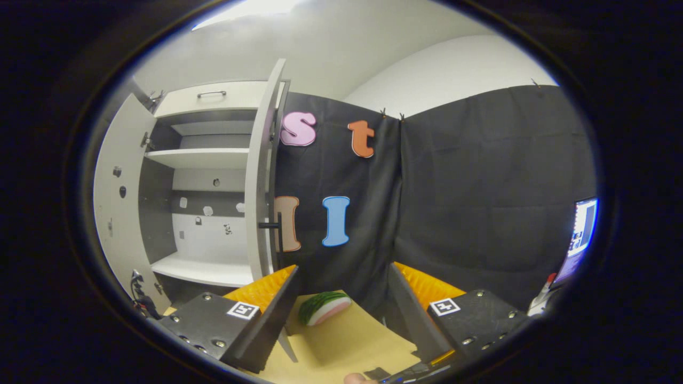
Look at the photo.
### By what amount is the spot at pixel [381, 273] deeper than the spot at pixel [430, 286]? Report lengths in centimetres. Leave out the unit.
94.9

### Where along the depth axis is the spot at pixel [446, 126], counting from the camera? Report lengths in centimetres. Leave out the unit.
78.0

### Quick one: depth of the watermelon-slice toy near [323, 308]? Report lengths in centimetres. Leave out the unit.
65.0

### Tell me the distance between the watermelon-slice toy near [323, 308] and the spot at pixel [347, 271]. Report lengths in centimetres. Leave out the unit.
33.6

